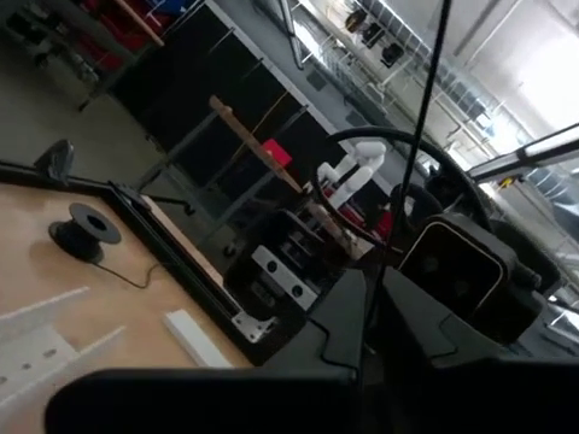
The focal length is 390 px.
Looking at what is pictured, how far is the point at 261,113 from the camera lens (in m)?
4.415

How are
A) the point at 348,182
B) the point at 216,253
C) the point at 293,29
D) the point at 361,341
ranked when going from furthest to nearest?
the point at 293,29
the point at 216,253
the point at 348,182
the point at 361,341

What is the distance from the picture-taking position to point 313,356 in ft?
0.196

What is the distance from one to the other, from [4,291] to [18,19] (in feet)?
12.707

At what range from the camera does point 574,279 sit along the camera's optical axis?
3.685 m

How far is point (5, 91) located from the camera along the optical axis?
2.652m

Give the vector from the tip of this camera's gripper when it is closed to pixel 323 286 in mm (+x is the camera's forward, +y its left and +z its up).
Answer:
(107, 2, -18)

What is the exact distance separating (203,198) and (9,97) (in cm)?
145.3

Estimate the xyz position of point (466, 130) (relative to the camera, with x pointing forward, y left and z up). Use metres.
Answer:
(3.702, -1.745, 0.853)

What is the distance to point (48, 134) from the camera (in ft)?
8.684

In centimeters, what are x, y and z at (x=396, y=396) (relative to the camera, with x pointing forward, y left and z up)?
(7.8, -2.2, -3.7)

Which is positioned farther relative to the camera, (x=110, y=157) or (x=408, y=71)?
(x=408, y=71)

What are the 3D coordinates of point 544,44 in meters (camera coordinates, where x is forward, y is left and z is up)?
(2.553, -1.781, 1.213)

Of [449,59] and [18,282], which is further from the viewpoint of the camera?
[449,59]

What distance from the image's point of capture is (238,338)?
0.593m

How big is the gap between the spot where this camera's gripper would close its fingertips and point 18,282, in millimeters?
366

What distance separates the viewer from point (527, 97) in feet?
9.903

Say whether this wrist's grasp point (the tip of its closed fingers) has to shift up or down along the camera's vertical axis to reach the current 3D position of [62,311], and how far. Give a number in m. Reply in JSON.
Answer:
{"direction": "down", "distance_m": 0.061}

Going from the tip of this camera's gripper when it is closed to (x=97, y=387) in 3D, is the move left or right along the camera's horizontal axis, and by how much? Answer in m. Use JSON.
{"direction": "left", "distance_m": 0.038}

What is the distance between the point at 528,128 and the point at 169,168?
317.2 cm

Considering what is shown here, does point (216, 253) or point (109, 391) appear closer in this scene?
point (109, 391)

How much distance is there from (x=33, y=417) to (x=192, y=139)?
2.543 metres

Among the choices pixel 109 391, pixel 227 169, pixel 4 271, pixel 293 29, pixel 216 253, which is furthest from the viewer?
pixel 293 29

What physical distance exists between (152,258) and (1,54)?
3.358 metres

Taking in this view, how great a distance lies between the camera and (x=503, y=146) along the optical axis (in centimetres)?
339.0

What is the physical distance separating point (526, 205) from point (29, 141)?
428.7cm

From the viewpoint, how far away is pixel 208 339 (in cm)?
53.3
